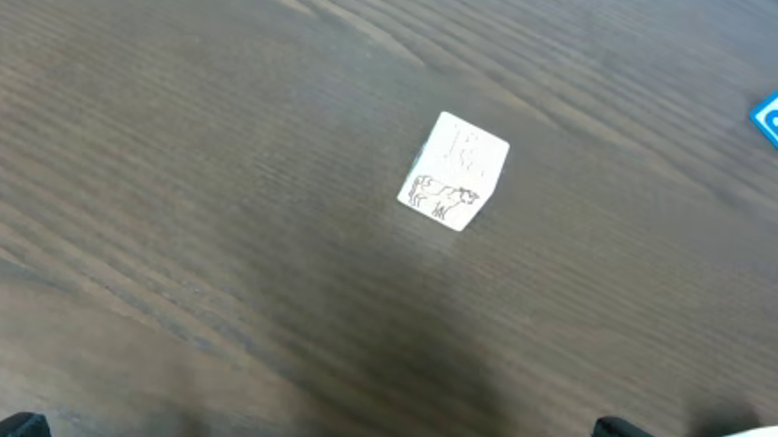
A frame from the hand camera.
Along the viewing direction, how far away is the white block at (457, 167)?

21.8 centimetres

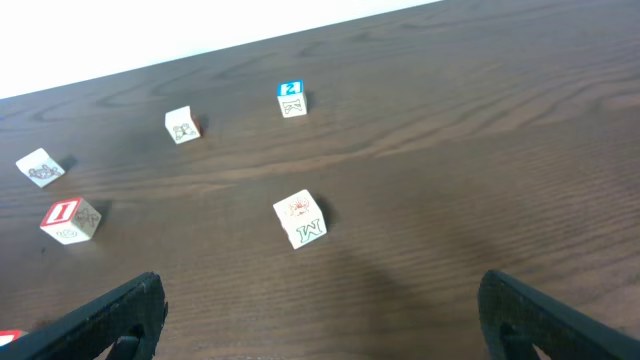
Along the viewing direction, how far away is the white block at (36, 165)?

36.5 centimetres

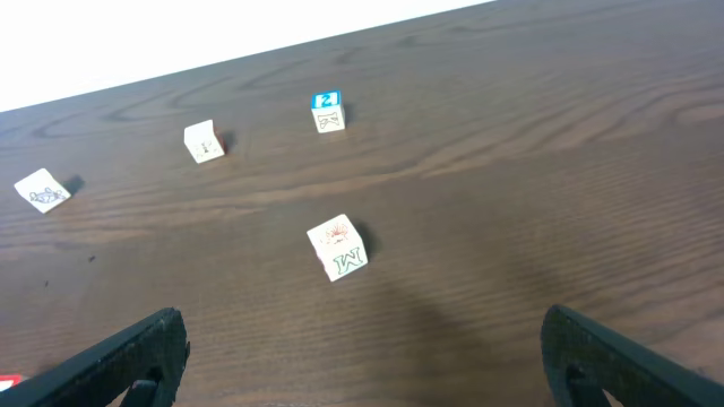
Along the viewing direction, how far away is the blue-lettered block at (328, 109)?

37.1 centimetres

